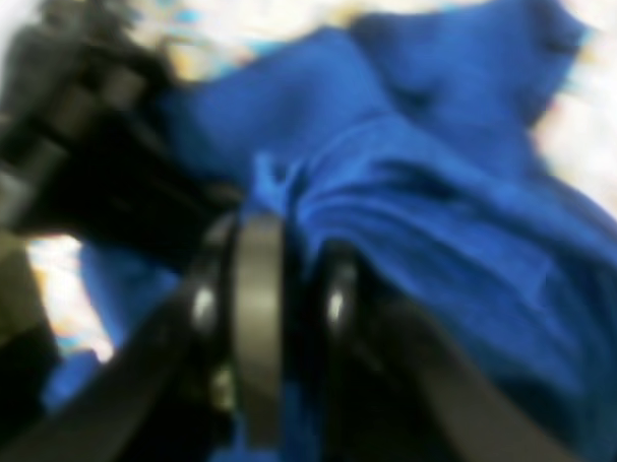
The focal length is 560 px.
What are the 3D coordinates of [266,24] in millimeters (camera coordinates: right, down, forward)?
(-20, -98, 276)

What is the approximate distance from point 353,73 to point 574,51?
0.280ft

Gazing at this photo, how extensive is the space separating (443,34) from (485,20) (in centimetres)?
1.6

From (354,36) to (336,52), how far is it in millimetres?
14

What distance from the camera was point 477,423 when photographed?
6.3 centimetres

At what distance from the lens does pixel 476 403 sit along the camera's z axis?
0.220ft

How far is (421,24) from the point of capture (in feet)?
0.785

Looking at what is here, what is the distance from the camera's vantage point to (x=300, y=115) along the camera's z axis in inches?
9.59

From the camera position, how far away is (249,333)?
0.297 ft

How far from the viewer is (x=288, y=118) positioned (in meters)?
0.244

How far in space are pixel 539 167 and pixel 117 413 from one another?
19.4cm

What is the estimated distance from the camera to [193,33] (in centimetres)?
28.9

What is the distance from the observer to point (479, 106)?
225 millimetres

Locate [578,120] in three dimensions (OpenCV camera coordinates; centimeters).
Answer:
(10.2, -4.1, 21.9)

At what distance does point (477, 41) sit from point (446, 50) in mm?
12

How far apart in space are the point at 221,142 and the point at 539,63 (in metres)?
0.132

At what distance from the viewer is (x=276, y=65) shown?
0.248m

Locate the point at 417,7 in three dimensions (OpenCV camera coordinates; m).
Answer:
(0.047, -0.096, 0.253)
